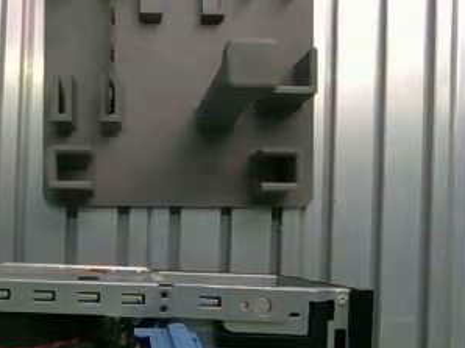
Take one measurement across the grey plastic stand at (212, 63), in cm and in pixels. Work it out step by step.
Actual size ~ 20.0 cm
Opposite edges: (46, 63), (315, 63)
Size in pixels = 315 - 46 = 269 px
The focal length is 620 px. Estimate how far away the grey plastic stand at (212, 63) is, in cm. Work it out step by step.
Distance = focal length * actual size / size in pixels = 620 * 20.0 / 269 = 46.1 cm
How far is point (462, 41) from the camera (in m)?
0.49
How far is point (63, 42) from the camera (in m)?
0.47
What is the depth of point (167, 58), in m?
0.47
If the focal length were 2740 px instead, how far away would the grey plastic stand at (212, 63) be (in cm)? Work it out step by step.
Distance = focal length * actual size / size in pixels = 2740 * 20.0 / 269 = 203.7 cm
